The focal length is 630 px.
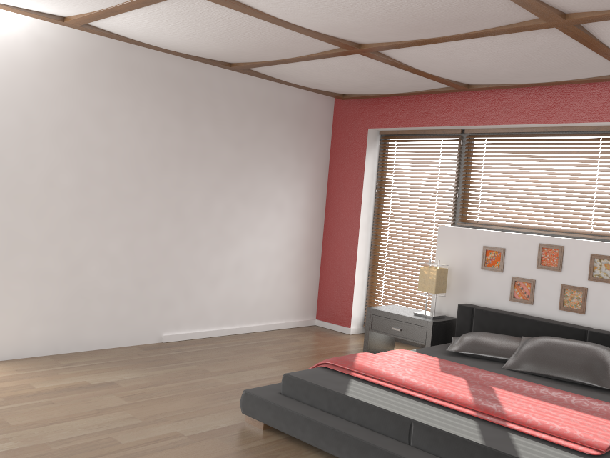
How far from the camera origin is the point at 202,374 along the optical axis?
182 inches

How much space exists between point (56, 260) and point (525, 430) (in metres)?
3.50

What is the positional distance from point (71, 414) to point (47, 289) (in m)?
1.42

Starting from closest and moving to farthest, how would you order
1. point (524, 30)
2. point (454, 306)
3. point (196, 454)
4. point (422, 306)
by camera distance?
point (196, 454) < point (524, 30) < point (454, 306) < point (422, 306)

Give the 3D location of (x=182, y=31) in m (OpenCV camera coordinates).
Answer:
(-0.79, -1.27, 4.08)

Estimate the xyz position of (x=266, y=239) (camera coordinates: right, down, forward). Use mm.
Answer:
(-378, 105, 6222)

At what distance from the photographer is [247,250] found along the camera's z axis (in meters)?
6.07

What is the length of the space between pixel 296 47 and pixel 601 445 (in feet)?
9.95

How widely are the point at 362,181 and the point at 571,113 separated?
85.5 inches

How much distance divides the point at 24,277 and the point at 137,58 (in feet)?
6.25

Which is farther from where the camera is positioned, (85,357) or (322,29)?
(85,357)

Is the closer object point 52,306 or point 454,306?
point 52,306

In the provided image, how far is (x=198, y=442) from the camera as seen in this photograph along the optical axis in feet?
11.0

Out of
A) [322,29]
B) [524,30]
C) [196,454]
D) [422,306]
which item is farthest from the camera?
[422,306]

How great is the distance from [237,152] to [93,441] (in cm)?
321

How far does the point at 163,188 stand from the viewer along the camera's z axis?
17.6ft

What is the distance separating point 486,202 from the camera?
18.5ft

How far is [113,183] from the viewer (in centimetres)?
504

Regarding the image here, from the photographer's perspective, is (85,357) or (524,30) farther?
(85,357)

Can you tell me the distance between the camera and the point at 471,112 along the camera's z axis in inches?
218

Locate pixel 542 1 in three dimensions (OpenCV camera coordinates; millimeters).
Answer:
(1159, -1107, 3068)

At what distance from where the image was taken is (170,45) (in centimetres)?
456

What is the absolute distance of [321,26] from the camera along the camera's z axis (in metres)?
3.74
